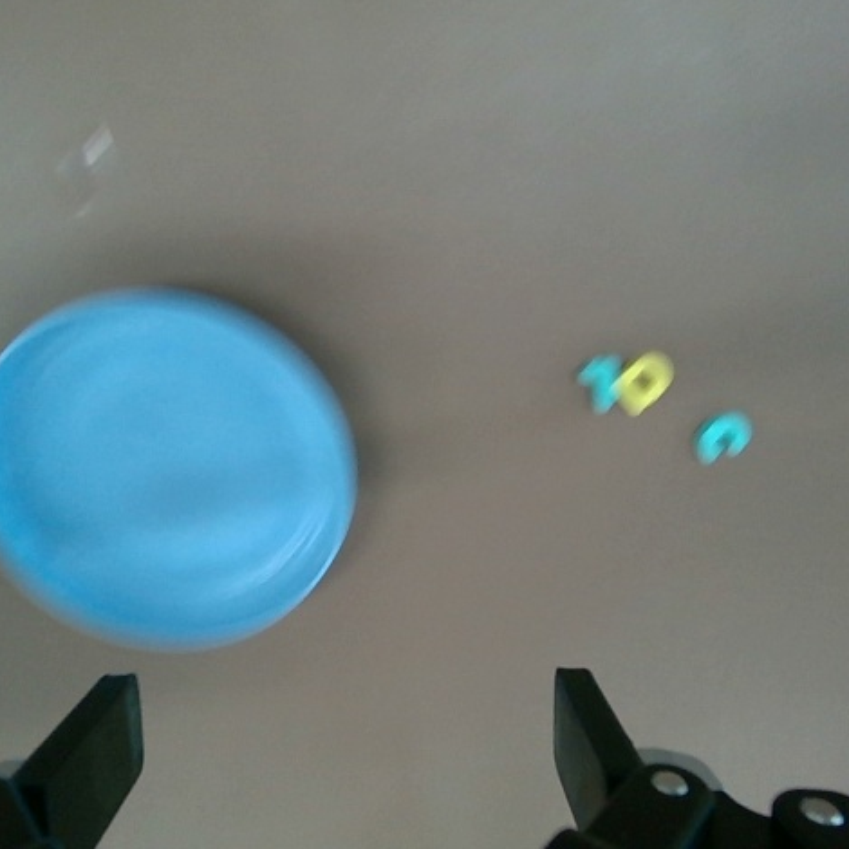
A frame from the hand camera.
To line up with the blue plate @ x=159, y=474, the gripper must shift left.
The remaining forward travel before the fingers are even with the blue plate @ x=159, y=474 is 21.8 cm.
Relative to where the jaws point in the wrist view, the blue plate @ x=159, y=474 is 1.6 cm up.
